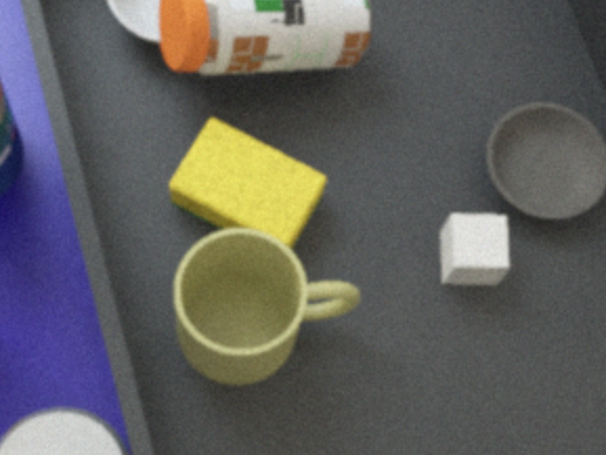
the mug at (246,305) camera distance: 717 mm
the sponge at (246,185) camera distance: 714 mm
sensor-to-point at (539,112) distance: 771 mm
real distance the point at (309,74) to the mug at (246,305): 178 mm
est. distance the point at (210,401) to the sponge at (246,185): 141 mm
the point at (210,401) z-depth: 696 mm
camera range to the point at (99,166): 746 mm
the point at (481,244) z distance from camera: 711 mm
